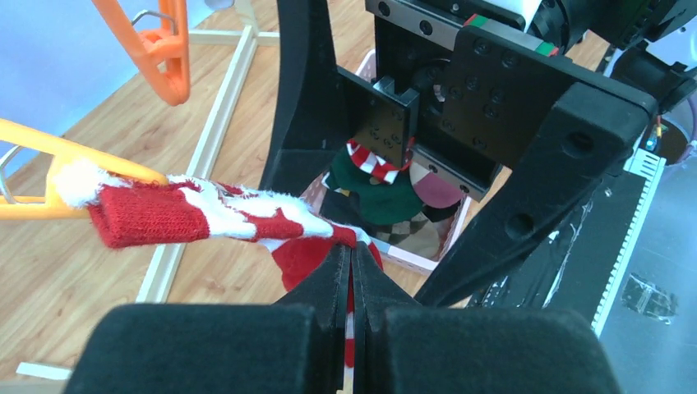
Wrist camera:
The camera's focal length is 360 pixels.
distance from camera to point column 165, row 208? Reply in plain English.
In this image, the depth of point column 165, row 208 is roughly 9.1 centimetres.
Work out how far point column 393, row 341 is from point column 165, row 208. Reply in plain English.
The direct distance between point column 393, row 341 and point column 165, row 208 works out to 7.8 centimetres.
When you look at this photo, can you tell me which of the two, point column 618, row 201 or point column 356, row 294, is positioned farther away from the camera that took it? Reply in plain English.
Between point column 356, row 294 and point column 618, row 201, the one that lies farther from the camera is point column 618, row 201.
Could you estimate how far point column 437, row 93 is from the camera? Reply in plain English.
Point column 437, row 93 lies at roughly 16.3 centimetres from the camera.
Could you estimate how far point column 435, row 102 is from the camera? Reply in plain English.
The range from the camera to point column 435, row 102 is 16.6 centimetres.
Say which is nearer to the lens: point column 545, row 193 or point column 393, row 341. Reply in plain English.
Of point column 545, row 193 and point column 393, row 341, the lower depth value goes to point column 393, row 341.
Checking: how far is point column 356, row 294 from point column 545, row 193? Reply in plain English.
The segment joining point column 356, row 294 and point column 545, row 193 has a length of 6.9 centimetres.
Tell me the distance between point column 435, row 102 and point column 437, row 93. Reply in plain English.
The direct distance between point column 435, row 102 and point column 437, row 93 works out to 0.5 centimetres.
